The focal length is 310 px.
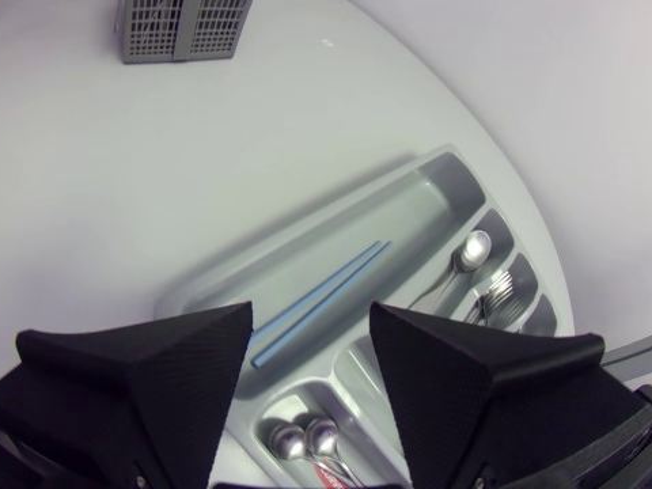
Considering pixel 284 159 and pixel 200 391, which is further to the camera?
pixel 284 159

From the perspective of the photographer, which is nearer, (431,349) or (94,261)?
(431,349)

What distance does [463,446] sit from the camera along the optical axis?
53 millimetres

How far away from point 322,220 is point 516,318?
0.25 metres

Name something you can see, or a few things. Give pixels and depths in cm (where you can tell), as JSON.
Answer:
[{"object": "fork", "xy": [499, 288]}, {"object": "organizer", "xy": [299, 234], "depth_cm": 21.5}, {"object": "spoon", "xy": [470, 256], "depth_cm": 33.5}]

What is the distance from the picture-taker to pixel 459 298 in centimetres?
29.8

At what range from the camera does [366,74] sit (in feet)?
1.47

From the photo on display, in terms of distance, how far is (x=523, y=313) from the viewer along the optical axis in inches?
11.62

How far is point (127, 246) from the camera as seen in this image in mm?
198

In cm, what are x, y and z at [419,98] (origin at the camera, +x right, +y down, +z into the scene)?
(16.8, -25.7, 48.8)

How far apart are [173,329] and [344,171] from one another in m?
0.28

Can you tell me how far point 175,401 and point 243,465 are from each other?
167 millimetres

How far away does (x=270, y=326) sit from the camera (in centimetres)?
22.0

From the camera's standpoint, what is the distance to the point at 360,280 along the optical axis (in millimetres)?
274

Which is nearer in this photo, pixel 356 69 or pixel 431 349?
pixel 431 349

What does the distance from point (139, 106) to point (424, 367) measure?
323 millimetres

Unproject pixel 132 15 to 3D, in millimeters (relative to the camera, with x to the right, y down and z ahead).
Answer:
(-197, -232, 203)

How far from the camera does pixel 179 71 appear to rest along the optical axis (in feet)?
0.94
